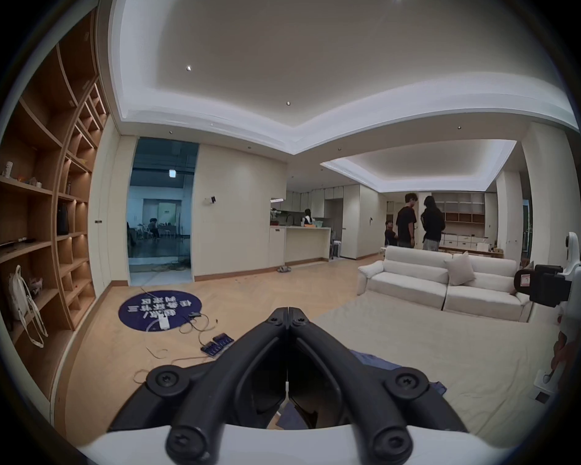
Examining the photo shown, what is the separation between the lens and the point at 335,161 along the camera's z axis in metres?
3.933

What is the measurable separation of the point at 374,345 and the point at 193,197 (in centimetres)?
291.6

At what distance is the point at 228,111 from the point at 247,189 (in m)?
1.436

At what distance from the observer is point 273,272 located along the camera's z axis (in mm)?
3606

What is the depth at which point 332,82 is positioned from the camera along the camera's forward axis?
4.963ft

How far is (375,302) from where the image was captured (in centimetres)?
119.0

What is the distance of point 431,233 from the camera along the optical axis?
2399 mm

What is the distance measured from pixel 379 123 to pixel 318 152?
4.379 ft

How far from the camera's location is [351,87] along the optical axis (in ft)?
5.062

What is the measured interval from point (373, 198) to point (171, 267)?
6425 millimetres

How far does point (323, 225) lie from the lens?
255.47 inches

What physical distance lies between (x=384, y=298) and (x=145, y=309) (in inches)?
96.85

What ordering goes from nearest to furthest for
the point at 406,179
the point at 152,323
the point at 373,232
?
the point at 152,323 → the point at 406,179 → the point at 373,232

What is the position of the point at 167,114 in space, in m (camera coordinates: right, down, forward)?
(-1.713, -1.657, 1.679)

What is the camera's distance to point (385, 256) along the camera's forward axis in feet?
8.870

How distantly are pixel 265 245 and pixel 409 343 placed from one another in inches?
121.23

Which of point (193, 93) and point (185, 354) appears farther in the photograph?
point (193, 93)

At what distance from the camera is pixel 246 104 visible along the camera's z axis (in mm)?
2017

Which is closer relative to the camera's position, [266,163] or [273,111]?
[273,111]

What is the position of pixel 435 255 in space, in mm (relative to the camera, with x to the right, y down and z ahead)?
(2184, 346, 2029)

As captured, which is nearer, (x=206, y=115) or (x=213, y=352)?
(x=213, y=352)

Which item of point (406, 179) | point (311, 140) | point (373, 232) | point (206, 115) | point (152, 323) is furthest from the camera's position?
point (373, 232)

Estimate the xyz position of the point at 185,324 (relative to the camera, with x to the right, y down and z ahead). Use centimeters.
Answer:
(-104.4, 91.5, 137.4)
